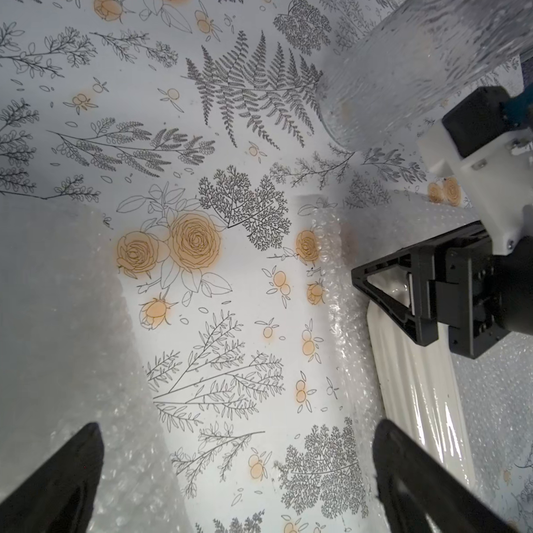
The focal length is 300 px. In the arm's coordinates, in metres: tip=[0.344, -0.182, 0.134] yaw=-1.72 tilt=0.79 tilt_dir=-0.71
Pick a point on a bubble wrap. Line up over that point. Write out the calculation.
Bubble wrap: at (6, 354)
Where the gripper would land: (151, 377)
Offset right in the picture ≈ -0.067 m
Offset up in the picture ≈ 0.023 m
Picture right, in the arm's axes = (cos(yaw), sin(yaw)) = (cos(-1.72), sin(-1.72)) = (-0.149, -0.989)
Picture up, in the arm's axes = (-sin(yaw), cos(yaw)) = (0.989, -0.149)
Move = offset right · picture right + offset up · picture up = -0.067 · (-0.149, -0.989) + 0.023 · (0.989, -0.149) = (0.033, 0.063) m
Goal = tip + move = (0.344, -0.182) + (0.033, 0.063) = (0.377, -0.119) m
Distance to move = √(0.033² + 0.063²) = 0.071 m
Lined up before the move (within 0.02 m)? 0.071 ≥ 0.02, so no
